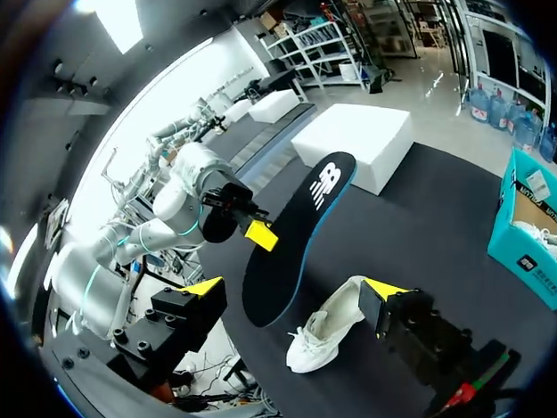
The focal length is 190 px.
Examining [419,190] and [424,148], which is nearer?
[419,190]

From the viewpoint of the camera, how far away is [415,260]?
362mm

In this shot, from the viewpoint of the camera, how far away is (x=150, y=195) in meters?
3.48

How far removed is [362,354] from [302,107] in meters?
1.49

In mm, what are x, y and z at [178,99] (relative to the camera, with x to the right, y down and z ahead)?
(-2313, -2475, 3279)

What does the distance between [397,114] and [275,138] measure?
0.84 metres

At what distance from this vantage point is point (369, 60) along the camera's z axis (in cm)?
217.6

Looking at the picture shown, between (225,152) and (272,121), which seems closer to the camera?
(272,121)

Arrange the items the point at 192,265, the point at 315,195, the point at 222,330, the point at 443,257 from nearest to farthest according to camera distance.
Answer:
the point at 315,195
the point at 443,257
the point at 222,330
the point at 192,265

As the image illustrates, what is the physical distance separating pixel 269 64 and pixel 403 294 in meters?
4.77

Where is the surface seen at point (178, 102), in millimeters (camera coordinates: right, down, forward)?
(-2312, -2415, 3308)

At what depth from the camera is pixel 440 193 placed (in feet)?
1.32

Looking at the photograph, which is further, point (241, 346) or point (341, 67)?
point (341, 67)

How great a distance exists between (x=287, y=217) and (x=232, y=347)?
1.66 metres

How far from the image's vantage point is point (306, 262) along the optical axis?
1.776 feet

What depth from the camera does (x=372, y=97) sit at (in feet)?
7.60

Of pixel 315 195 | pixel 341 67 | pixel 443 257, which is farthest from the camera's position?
pixel 341 67

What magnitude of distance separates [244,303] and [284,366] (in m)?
0.32

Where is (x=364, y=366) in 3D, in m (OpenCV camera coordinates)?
(0.188, 0.364, 0.281)

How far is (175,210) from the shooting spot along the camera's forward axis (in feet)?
1.22

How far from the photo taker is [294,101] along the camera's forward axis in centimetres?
132.6

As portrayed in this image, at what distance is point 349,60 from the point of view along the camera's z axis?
8.313 ft

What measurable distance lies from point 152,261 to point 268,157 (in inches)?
94.78
